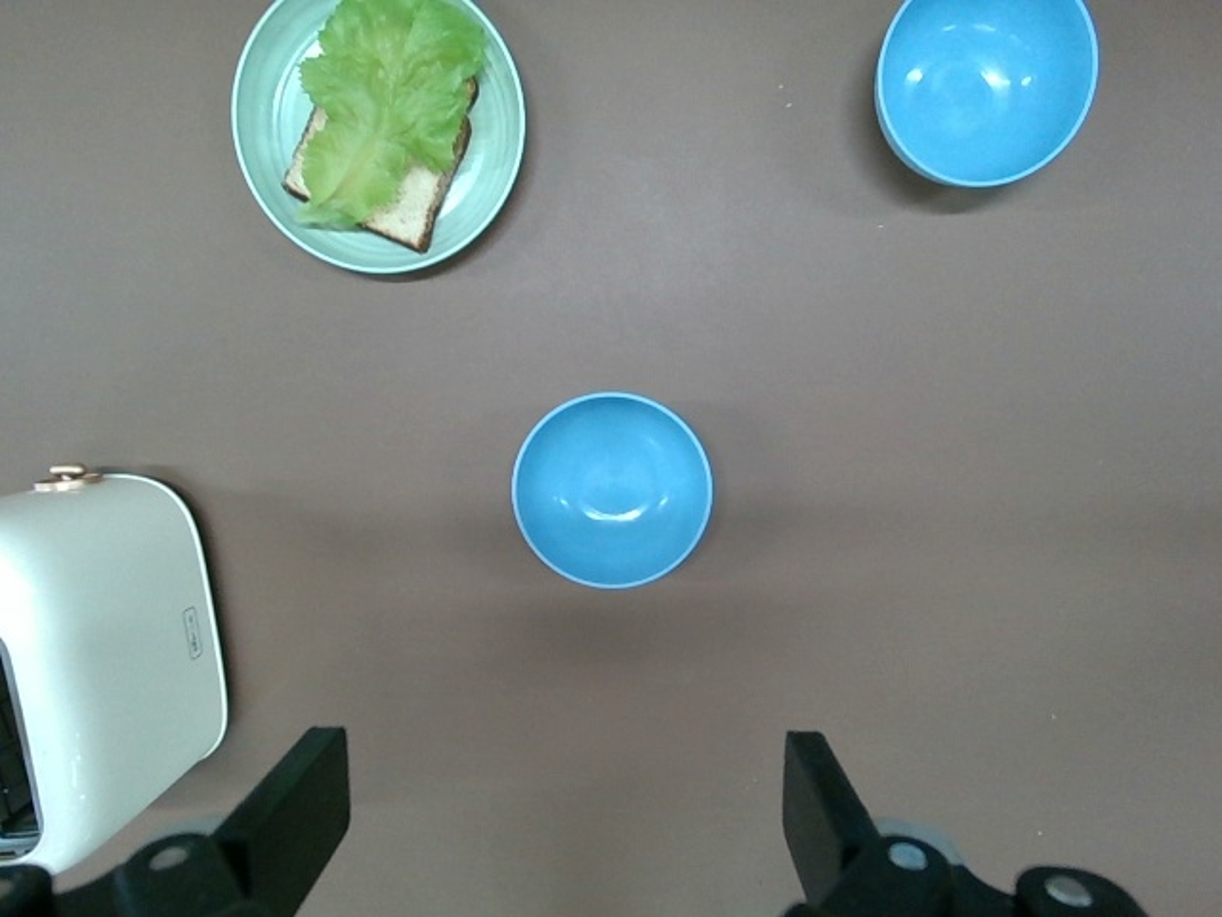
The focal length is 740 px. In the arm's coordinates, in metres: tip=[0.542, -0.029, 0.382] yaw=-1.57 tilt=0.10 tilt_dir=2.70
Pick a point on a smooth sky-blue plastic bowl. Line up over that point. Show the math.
Smooth sky-blue plastic bowl: at (613, 476)
Going straight down, the gripper lands at: (625, 460)
Error right in the image ≈ -0.009 m
Error up in the image ≈ -0.012 m
Image right, in the arm's axes = (cos(yaw), sin(yaw)) = (cos(-1.57), sin(-1.57)) = (0.001, -1.000)
Image up, in the arm's axes = (-sin(yaw), cos(yaw)) = (1.000, 0.001)
Move = error right × image right + error up × image up = -0.009 × (0.001, -1.000) + (-0.012) × (1.000, 0.001) = (-0.012, 0.009) m
Goal = tip + move = (0.542, -0.029) + (-0.012, 0.009) = (0.530, -0.020) m
Length of the move = √((-0.012)² + 0.009²) = 0.015 m
Lined up to begin with (within 0.02 m)? 0.015 < 0.02, so yes
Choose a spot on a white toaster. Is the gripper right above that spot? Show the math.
White toaster: at (111, 705)
Going straight down, the gripper lands at: (625, 460)
Error right in the image ≈ -0.317 m
Error up in the image ≈ -0.131 m
Image right, in the arm's axes = (cos(yaw), sin(yaw)) = (cos(-1.57), sin(-1.57)) = (0.001, -1.000)
Image up, in the arm's axes = (-sin(yaw), cos(yaw)) = (1.000, 0.001)
Move = error right × image right + error up × image up = -0.317 × (0.001, -1.000) + (-0.131) × (1.000, 0.001) = (-0.131, 0.317) m
Goal = tip + move = (0.542, -0.029) + (-0.131, 0.317) = (0.411, 0.288) m
Length of the move = √((-0.131)² + 0.317²) = 0.343 m
Lined up (within 0.02 m)? 0.343 ≥ 0.02, so no
